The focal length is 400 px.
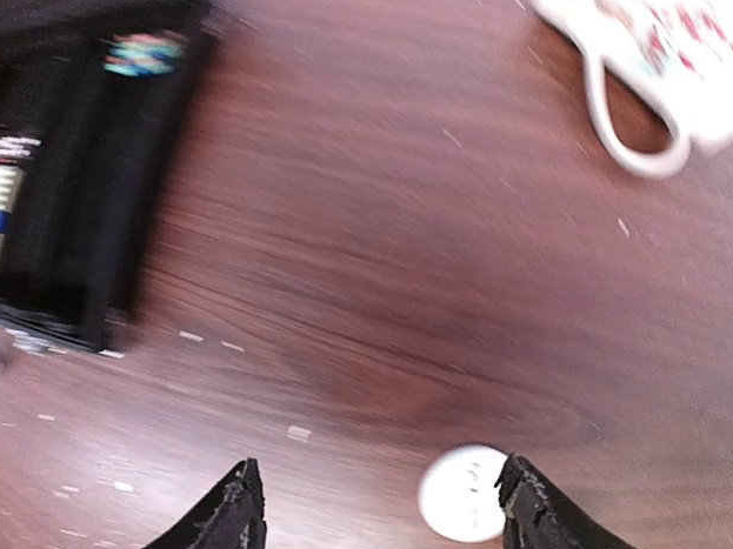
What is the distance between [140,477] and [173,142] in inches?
6.82

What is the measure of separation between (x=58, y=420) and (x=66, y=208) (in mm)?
114

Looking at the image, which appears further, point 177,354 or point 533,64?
point 533,64

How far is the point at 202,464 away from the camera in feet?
0.53

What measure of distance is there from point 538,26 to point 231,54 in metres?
0.20

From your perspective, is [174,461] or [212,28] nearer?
[174,461]

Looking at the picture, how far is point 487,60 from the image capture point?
20.6 centimetres

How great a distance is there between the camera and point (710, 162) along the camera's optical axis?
19.8 cm

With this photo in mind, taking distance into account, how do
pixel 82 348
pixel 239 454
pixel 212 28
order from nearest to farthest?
pixel 82 348 → pixel 239 454 → pixel 212 28

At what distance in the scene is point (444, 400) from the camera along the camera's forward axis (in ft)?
0.56

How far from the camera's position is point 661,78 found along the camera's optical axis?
0.16 m

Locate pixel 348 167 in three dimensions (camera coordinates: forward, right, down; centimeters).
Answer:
(19.1, -0.9, -5.2)

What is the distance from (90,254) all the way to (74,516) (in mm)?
148

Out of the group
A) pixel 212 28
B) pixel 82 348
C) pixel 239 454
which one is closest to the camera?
pixel 82 348

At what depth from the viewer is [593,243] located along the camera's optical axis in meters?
0.18

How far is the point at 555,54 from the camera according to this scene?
209 millimetres

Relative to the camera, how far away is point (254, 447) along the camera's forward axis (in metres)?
0.17

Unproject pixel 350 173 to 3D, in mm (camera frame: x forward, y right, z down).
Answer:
(190, -8, -49)

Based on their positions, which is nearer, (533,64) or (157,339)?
(157,339)

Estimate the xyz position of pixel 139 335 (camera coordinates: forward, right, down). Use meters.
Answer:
(0.174, -0.112, 0.030)

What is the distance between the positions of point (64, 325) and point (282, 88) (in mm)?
164

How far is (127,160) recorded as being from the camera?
157 millimetres

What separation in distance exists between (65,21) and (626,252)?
0.38 metres
